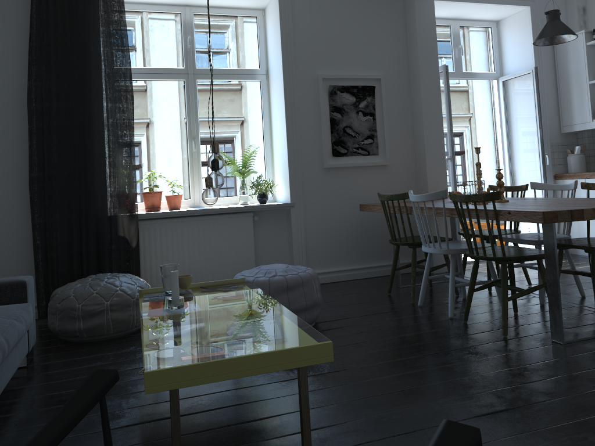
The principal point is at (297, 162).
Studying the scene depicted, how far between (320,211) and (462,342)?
215cm

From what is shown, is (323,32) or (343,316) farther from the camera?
(323,32)

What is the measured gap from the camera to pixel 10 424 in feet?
7.00

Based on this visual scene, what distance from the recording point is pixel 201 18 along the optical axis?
5.06m

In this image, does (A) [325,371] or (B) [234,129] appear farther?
(B) [234,129]

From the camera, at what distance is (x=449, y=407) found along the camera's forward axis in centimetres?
205

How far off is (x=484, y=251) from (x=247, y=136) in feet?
9.08

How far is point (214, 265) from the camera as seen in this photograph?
4.50 meters

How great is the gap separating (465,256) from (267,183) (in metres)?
1.86

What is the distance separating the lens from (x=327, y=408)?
6.91ft

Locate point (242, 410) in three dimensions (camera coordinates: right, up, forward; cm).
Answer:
(-23, -104, 214)

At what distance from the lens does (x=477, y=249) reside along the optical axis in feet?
10.1

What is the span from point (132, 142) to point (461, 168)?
12.7m

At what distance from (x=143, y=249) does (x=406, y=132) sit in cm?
274

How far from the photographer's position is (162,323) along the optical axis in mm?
8334

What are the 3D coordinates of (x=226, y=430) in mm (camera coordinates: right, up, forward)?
(-272, -1035, 1975)

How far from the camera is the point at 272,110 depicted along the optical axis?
202 inches

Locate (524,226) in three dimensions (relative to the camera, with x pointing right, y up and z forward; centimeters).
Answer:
(680, -192, 1534)

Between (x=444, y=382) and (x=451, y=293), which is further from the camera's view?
(x=451, y=293)

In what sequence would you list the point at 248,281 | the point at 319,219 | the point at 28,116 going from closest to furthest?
the point at 28,116 < the point at 319,219 < the point at 248,281

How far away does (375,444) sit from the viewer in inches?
70.7

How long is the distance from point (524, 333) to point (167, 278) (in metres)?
2.04

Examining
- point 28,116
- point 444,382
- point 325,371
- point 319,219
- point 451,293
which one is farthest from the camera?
point 319,219
